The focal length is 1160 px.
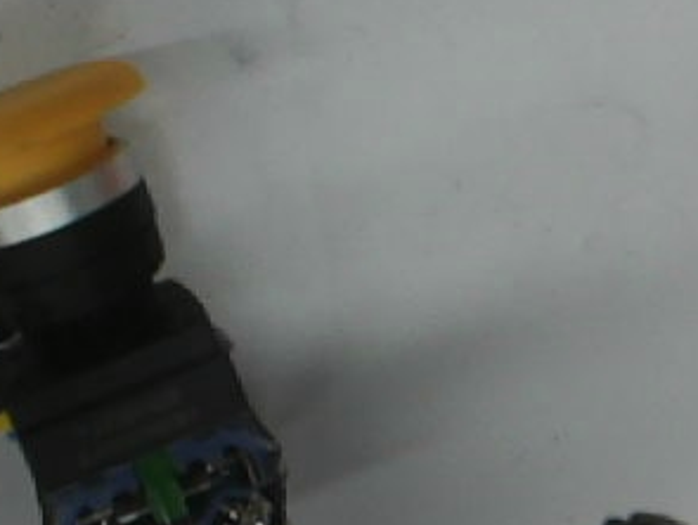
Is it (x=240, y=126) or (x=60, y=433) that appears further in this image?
(x=240, y=126)

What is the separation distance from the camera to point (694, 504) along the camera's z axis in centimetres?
22.1

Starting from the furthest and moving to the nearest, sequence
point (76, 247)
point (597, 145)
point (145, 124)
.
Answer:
point (597, 145) → point (145, 124) → point (76, 247)

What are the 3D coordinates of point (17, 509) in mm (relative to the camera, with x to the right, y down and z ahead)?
(-54, 41, 185)

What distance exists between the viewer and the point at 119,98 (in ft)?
0.500

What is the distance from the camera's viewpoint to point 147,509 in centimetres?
15.9

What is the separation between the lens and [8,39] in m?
0.177

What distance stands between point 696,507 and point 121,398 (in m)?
0.118

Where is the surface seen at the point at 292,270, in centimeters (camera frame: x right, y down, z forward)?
(-0.9, 0.1, 19.4)

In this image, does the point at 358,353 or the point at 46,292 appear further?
the point at 358,353

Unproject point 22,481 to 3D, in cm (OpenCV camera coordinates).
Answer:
(-5.3, 3.6, 18.4)

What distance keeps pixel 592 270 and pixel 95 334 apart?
0.094m

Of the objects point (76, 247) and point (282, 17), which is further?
point (282, 17)

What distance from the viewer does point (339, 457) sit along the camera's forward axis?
0.657 ft

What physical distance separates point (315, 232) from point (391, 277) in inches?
0.61

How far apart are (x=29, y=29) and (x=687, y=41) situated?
111 millimetres

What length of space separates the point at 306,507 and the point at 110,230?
72mm

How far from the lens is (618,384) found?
0.214m

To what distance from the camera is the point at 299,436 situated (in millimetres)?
198

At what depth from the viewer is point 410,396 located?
0.665ft

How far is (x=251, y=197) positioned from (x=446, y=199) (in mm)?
33

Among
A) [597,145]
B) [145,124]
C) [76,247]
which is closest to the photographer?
[76,247]

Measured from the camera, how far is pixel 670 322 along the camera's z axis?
0.215m
